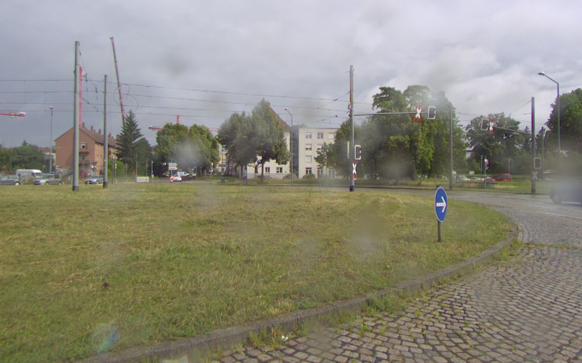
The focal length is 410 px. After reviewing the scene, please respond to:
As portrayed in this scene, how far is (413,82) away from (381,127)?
380 inches

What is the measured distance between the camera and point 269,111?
60.6m

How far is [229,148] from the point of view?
2779 inches

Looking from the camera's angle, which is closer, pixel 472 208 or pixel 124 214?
pixel 124 214

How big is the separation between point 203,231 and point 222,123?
2565 inches

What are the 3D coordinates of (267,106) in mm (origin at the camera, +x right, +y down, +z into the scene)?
(-3607, -10765, 60963)

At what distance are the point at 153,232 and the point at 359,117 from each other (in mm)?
65175

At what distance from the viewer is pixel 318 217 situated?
33.0 ft

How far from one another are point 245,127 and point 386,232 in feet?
171

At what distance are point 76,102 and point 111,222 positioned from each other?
60.2ft

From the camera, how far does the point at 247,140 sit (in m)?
61.3

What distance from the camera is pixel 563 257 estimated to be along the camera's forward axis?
6.92 m

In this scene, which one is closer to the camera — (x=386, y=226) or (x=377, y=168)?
(x=386, y=226)

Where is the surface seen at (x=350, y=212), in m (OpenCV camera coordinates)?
(1.57, 0.79, 11.22)

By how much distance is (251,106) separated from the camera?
61.1 metres

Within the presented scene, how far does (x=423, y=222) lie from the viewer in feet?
32.1

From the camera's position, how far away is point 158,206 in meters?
11.4

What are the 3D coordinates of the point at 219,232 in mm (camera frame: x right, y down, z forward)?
(-1350, 917, 7815)

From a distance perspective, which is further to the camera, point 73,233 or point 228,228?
point 228,228

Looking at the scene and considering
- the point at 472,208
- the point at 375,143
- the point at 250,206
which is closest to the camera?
the point at 250,206

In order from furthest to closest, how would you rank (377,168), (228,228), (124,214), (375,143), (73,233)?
(377,168) > (375,143) > (124,214) > (228,228) > (73,233)

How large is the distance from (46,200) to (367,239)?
10052mm

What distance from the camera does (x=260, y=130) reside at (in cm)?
5798
